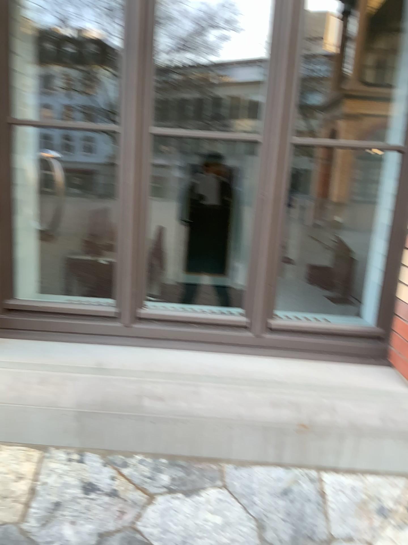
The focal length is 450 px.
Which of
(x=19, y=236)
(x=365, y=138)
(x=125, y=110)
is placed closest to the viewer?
(x=125, y=110)

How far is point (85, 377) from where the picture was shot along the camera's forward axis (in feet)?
5.68

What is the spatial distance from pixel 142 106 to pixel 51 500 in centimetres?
160

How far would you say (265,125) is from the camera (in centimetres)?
178

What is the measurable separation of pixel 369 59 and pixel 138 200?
3.08 m

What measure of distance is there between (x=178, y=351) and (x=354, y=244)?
2.64 m

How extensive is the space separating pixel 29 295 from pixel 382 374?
1.52 meters

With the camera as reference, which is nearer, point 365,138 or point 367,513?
point 367,513

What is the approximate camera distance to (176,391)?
1719mm

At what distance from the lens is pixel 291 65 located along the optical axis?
1789 mm

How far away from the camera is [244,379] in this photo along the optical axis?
1.75 metres

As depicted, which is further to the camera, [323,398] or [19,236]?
[19,236]

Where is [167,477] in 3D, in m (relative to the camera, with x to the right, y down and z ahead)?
(-0.14, 0.81, 1.74)

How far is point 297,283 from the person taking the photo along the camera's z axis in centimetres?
402

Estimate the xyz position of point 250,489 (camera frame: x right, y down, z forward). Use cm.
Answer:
(18, 85, 172)

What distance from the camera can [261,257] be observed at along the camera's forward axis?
1874mm

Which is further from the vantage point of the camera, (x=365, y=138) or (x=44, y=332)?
(x=365, y=138)

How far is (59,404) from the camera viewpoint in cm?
168

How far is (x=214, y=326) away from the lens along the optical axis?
6.40 ft

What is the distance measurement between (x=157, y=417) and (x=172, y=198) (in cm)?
88

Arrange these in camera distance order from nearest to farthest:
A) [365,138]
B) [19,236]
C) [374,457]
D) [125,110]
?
[374,457], [125,110], [19,236], [365,138]

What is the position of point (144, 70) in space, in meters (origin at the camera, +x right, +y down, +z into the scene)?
(-0.23, -0.77, 1.77)

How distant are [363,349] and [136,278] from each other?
105cm
